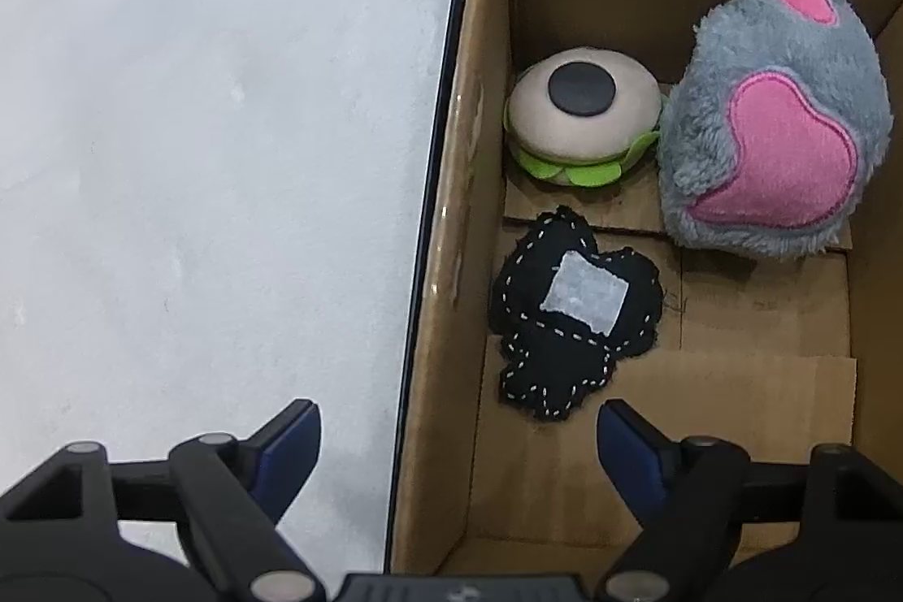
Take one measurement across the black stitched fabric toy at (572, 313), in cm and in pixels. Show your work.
Real span ≈ 6.2 cm
Edge pixels: (515, 404), (612, 251)
Span in the image = √((612 − 515)² + (404 − 251)²) = 181 px
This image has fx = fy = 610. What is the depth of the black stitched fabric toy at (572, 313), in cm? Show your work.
Depth = focal length × real span ÷ span in the image = 610 × 6.2 ÷ 181 = 20.9 cm
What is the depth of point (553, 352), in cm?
19.6
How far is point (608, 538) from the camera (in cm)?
19.2
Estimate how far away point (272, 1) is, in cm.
30.2
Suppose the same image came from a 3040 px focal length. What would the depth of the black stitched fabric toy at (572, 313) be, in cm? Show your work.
Depth = focal length × real span ÷ span in the image = 3040 × 6.2 ÷ 181 = 104.1 cm
